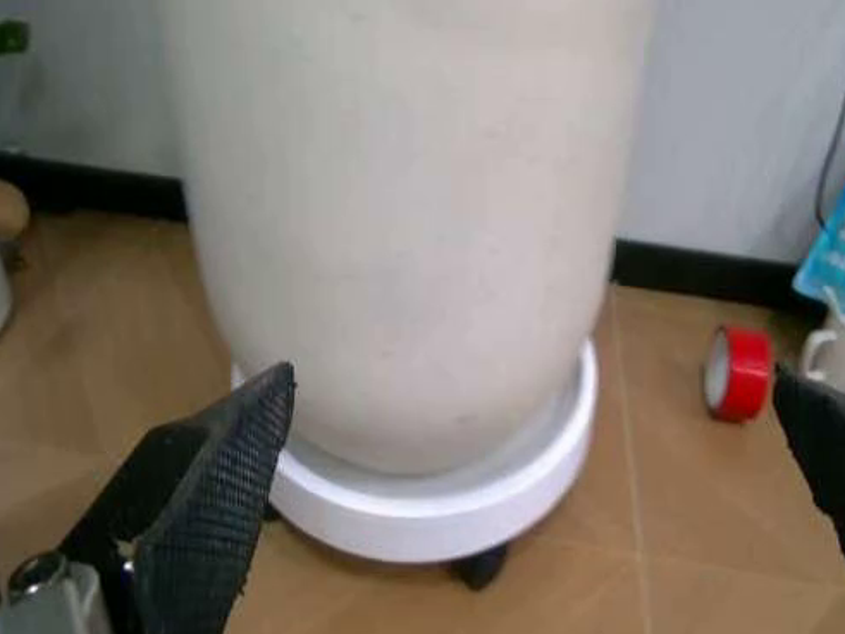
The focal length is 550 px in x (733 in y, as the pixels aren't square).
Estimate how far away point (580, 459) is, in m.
0.551
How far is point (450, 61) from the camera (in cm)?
30.9
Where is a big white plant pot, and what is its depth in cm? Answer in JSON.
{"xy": [401, 214], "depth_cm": 34.9}
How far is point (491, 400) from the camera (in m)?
0.433
